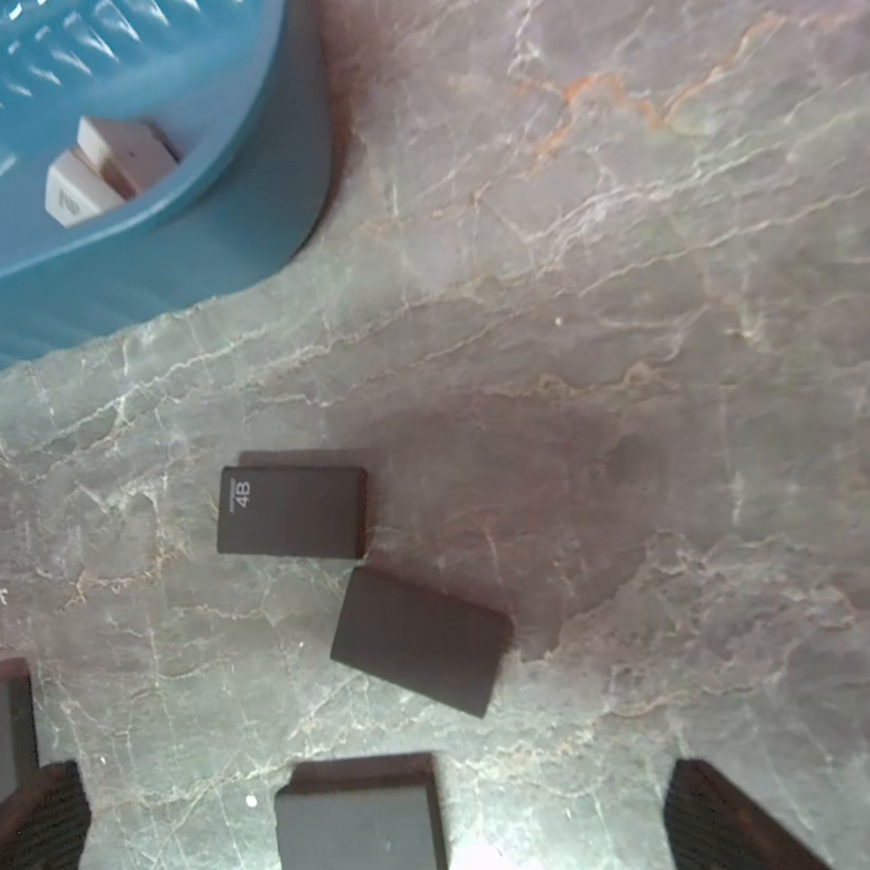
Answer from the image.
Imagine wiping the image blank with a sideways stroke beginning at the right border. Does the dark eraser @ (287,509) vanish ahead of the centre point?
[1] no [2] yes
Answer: 1
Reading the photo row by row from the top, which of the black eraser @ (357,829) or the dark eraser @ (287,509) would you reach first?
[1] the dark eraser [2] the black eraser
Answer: 1
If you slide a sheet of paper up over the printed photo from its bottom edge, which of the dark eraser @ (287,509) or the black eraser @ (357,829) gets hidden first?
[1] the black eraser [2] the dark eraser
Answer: 1
